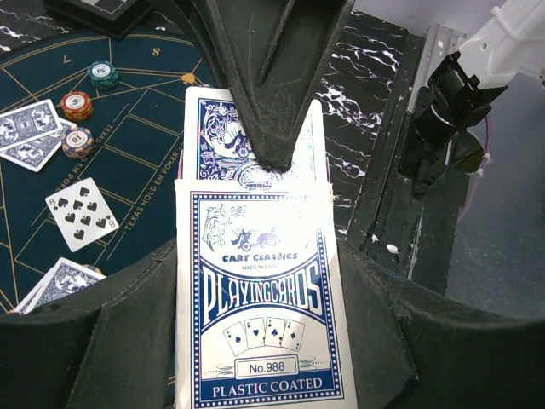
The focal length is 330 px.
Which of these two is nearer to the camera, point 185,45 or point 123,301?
point 123,301

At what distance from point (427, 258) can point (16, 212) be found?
0.56m

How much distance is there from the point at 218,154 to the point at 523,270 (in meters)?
0.54

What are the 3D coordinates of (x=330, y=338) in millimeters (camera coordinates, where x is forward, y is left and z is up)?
(34, -7, -14)

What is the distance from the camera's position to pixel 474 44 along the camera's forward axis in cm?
41.2

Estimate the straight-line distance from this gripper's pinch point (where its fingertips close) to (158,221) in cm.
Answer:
32.6

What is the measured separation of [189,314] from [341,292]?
0.07m

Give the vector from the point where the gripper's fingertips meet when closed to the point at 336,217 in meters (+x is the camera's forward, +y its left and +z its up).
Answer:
(0.333, -0.104, 0.003)

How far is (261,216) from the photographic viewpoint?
13.4cm

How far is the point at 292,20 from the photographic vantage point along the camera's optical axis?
144 millimetres

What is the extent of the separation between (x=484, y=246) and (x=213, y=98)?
507mm

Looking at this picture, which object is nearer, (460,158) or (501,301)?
(501,301)

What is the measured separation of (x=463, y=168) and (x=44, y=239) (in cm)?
63.2

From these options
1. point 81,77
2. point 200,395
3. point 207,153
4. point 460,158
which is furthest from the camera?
point 460,158

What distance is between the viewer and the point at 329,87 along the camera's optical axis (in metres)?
0.59

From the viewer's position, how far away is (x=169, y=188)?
46.5cm

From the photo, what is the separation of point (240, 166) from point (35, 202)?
414 millimetres

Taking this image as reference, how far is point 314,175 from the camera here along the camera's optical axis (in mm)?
142

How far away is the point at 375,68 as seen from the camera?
624 millimetres

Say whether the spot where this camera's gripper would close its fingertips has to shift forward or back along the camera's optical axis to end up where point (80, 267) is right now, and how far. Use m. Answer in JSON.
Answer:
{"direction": "forward", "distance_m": 0.236}

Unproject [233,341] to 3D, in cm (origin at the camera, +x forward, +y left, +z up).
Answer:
(8.4, 0.8, -3.4)

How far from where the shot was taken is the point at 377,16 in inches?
27.48

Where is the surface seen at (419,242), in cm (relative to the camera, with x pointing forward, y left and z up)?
(48.4, -22.3, -5.1)

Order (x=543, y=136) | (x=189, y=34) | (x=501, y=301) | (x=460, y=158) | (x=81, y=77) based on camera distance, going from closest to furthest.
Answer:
(x=189, y=34), (x=501, y=301), (x=81, y=77), (x=460, y=158), (x=543, y=136)

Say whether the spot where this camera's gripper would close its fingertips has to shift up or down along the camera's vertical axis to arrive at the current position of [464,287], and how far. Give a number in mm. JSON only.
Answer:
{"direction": "down", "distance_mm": 95}

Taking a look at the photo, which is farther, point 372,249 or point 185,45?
point 185,45

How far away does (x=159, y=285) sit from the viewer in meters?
0.10
